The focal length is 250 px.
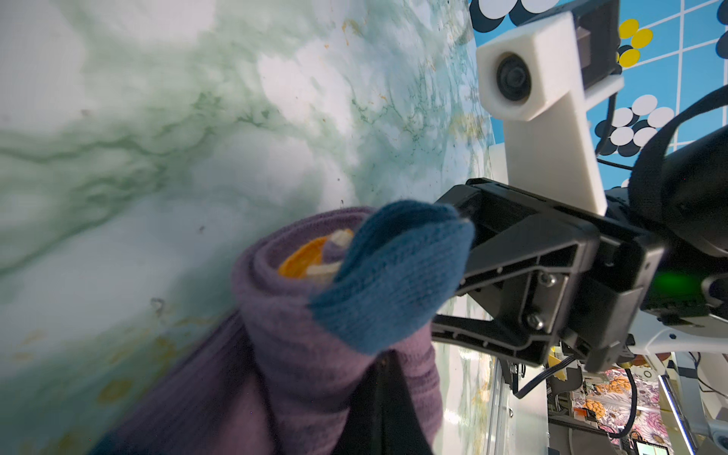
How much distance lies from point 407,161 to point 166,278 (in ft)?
0.521

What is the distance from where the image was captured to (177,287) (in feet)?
0.224

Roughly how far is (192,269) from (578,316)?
0.148 m

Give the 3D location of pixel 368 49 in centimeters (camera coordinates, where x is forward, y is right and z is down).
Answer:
(16.6, -0.7, -9.7)

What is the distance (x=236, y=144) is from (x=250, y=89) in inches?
0.85

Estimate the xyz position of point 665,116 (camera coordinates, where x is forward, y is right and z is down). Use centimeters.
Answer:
(45.1, 50.8, -15.4)

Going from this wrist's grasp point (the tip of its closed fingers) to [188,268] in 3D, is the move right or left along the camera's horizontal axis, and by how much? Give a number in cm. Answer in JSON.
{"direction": "left", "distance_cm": 5.3}

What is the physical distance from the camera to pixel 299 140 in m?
0.109

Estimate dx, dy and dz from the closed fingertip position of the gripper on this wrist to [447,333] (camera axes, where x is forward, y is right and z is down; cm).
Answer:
(2.2, 3.2, 0.1)

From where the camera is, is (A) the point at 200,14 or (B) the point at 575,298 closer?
(A) the point at 200,14

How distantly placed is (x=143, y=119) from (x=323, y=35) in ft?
0.312

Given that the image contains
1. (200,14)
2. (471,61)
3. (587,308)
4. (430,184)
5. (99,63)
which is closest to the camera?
(99,63)

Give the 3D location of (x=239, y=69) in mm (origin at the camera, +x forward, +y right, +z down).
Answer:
(90, -50, -46)

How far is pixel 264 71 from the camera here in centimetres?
9.9

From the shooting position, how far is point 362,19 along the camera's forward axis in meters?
0.164

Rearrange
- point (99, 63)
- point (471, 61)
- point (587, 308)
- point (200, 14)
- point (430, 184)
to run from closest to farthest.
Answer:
point (99, 63) < point (200, 14) < point (587, 308) < point (430, 184) < point (471, 61)

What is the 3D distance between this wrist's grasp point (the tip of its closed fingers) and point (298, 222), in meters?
0.055

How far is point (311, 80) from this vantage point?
0.119 m

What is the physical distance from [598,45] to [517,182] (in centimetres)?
6.8

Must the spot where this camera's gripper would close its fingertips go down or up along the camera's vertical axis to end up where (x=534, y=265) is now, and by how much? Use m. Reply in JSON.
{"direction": "up", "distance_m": 0.030}

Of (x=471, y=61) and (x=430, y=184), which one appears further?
(x=471, y=61)

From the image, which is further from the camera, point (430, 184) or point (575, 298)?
point (430, 184)

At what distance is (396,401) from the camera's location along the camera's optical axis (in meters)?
0.066

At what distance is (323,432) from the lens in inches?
2.78

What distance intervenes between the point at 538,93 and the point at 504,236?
0.178 ft

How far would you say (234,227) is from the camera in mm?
82

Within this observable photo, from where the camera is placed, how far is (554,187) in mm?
131
